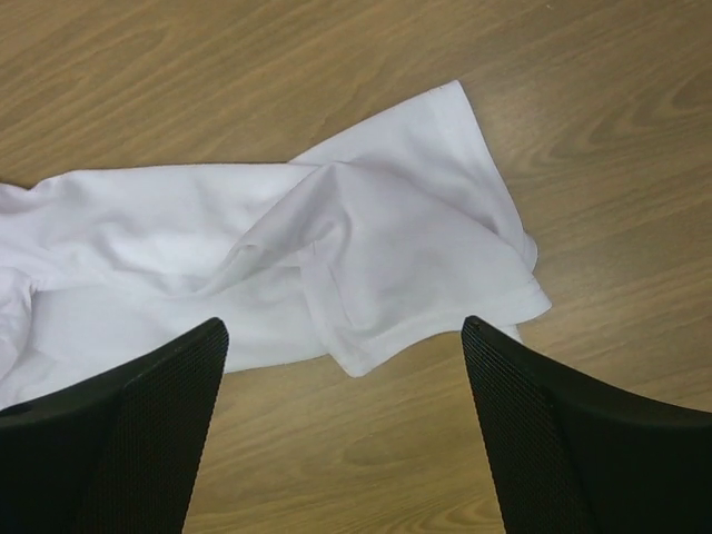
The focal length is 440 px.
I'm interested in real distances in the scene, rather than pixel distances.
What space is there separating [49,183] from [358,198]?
21.4 cm

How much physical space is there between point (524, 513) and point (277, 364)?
20.4 cm

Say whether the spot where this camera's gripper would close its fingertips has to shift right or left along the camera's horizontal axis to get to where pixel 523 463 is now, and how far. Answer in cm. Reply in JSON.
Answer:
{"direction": "right", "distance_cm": 4.3}

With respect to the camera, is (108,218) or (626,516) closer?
(626,516)

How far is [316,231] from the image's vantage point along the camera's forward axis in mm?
243

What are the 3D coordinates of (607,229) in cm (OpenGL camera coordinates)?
(14.5, 2.3, -25.3)

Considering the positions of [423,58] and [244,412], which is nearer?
[423,58]

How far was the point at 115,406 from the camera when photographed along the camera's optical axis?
0.272 feet

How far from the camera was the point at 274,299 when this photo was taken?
10.49 inches

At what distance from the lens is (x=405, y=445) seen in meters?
0.303

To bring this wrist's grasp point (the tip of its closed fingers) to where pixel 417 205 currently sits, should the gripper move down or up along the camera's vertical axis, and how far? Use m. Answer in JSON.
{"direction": "up", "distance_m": 0.053}

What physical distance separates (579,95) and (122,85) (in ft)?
0.904

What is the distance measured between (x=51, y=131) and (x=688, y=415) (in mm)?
359

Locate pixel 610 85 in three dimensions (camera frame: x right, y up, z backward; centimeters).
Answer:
(13.8, 10.1, -23.6)

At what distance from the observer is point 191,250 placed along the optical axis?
26.4 centimetres

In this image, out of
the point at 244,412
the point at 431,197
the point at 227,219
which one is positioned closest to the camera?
the point at 431,197

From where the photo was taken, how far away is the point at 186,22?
10.29 inches

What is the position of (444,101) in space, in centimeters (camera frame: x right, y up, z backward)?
(4.6, 9.1, -23.6)

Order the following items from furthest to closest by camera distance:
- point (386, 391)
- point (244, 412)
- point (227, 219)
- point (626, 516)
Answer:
1. point (244, 412)
2. point (386, 391)
3. point (227, 219)
4. point (626, 516)

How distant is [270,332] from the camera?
10.56 inches

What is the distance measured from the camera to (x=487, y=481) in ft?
0.983

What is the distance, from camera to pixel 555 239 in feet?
0.848

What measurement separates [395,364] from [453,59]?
18.9 cm

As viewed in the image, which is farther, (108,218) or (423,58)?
(108,218)

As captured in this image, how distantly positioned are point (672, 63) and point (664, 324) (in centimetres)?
14.6

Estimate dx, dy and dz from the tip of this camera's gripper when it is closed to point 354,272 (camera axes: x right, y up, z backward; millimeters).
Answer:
(3, 18, -92)

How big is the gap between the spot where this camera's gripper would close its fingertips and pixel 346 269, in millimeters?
95
